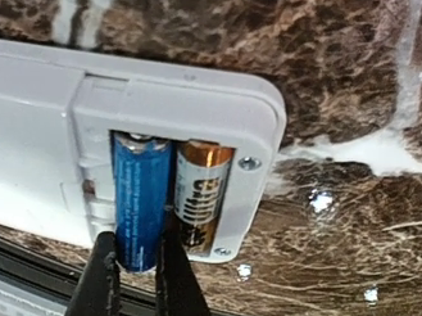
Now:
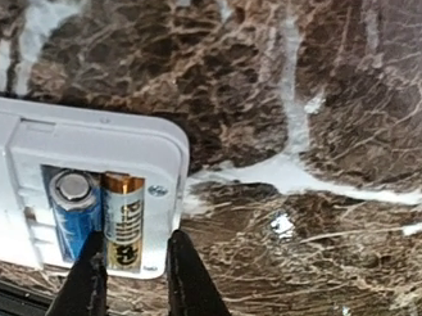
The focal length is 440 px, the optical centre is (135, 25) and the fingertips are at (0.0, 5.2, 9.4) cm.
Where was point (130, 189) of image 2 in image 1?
[215, 161]
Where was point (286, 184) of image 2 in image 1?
[383, 164]
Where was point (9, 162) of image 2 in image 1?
[70, 126]
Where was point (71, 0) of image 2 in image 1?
out of view
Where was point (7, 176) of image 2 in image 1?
[66, 143]
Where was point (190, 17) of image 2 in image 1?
out of view
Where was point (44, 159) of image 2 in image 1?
[113, 123]
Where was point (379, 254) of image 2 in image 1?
out of view
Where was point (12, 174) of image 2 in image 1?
[72, 140]
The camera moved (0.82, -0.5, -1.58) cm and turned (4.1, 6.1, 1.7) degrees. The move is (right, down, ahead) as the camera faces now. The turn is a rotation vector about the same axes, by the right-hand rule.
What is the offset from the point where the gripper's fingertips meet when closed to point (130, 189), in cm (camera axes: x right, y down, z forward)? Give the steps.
In image 1: (215, 161)
Lens distortion: too large to triangulate
Estimated depth ~ 8.4 cm
Right of the camera = (x - centre x) * depth / focal length = (130 - 135) * 8.4 / 440 = -0.1 cm
Down from the camera = (y - centre y) * depth / focal length = (189 - 25) * 8.4 / 440 = 3.1 cm
From the fingertips = (right, down, depth) - fingertips = (-0.1, 3.1, 8.4) - (0.0, 5.2, 9.4) = (-0.1, -2.1, -1.0) cm
Between the fingers? no
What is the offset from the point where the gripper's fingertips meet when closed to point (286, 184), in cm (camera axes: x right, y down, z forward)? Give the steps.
In image 1: (383, 164)
Lens distortion: too large to triangulate
Estimated depth ~ 10.1 cm
Right of the camera ~ 3.8 cm
Down from the camera ~ 4.0 cm
From the fingertips = (right, down, depth) - fingertips = (3.8, 4.0, 10.1) - (0.0, 5.2, 9.4) = (3.8, -1.2, 0.7) cm
Between the fingers? maybe
